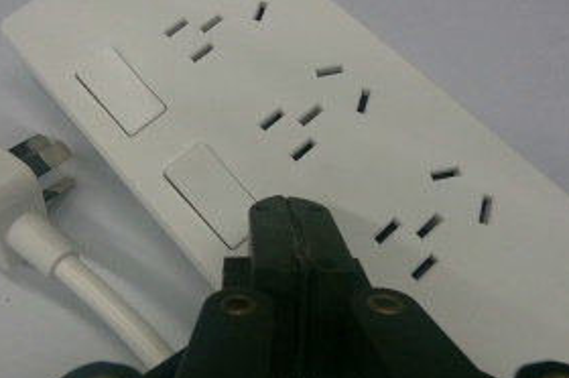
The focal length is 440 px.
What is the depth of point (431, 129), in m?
0.121
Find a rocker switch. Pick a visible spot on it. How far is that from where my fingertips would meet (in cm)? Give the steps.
Where the fingertips would meet: at (282, 234), depth ~ 11.2 cm
Rocker switch: at (208, 192), depth ~ 11.9 cm
Ahead = object depth - fingertip depth = 11.9 - 11.2 = 0.7 cm
Right of the fingertips ~ -1.9 cm
Down from the fingertips ~ -1.1 cm
Straight-line distance = sqrt(ahead**2 + right**2 + down**2) = sqrt(0.7**2 + (-1.9)**2 + (-1.1)**2) = 2.3 cm
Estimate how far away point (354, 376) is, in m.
0.071
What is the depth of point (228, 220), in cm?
11.6
